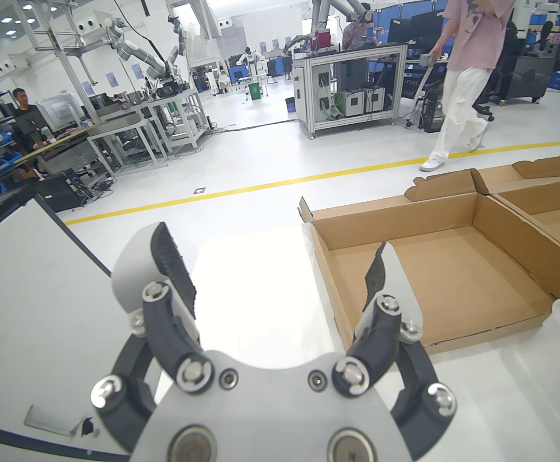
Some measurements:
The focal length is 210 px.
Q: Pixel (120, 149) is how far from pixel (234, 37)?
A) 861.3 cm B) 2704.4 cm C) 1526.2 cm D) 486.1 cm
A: D
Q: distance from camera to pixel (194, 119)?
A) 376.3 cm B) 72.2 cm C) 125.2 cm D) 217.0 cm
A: A
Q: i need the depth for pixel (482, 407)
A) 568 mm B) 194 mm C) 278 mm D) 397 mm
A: B
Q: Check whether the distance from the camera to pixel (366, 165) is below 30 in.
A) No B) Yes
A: A
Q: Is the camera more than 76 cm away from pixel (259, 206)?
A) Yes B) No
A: A
